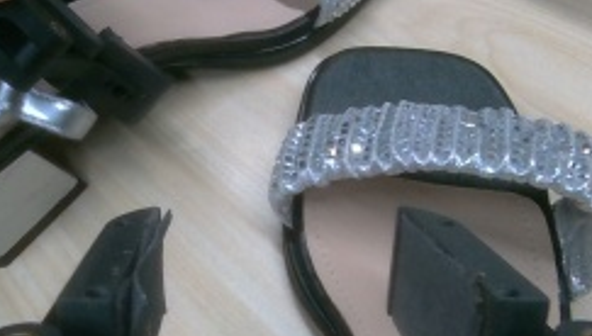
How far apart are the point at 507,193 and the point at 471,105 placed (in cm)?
3.1

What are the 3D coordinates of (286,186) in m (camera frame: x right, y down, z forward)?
(-0.004, 0.006, 0.170)

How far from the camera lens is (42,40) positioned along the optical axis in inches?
5.50

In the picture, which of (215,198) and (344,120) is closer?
(344,120)

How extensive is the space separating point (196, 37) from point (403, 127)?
0.345 feet

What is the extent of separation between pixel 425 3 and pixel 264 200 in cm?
11.7

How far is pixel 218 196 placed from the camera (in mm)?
202

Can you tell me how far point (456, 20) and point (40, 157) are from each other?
0.18 meters

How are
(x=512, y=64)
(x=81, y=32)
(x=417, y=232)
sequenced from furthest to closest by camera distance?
(x=512, y=64) > (x=81, y=32) > (x=417, y=232)

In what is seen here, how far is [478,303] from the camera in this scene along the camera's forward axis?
77mm

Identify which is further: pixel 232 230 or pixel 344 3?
pixel 344 3

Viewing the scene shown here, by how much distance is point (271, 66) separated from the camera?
0.765 ft

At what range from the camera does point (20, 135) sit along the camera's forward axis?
0.590 feet

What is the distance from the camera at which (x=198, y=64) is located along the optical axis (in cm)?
22.3

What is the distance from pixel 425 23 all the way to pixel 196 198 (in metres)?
0.12

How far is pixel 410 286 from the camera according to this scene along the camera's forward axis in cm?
9.9

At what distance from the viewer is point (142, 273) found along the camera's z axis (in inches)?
3.24

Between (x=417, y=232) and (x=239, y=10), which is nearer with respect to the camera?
(x=417, y=232)

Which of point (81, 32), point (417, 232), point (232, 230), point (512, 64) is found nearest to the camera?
point (417, 232)

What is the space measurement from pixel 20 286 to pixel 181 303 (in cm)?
6.4

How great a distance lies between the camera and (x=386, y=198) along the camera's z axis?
182mm

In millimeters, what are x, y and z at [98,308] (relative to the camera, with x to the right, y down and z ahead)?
(-27, 19, 68)

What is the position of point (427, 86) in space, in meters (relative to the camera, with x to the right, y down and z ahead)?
(0.045, -0.028, 0.193)
